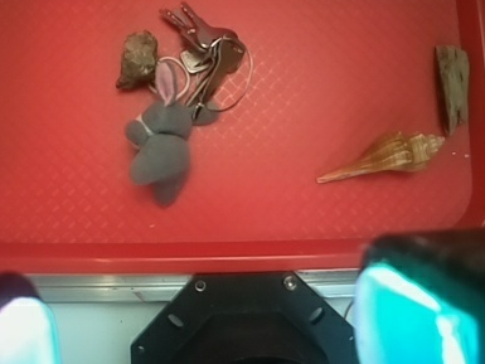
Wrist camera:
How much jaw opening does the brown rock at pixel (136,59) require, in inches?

Looks like 0.9 inches.

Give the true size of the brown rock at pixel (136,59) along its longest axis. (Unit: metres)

Best guess, 0.039 metres.

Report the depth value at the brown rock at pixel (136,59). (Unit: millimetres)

I'd estimate 267 millimetres.

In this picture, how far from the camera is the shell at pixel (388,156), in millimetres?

Looks like 277 millimetres.

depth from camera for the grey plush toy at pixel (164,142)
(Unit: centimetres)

Approximately 26.1 centimetres.

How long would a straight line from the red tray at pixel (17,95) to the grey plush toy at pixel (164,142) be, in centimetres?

It's about 12.0 centimetres.

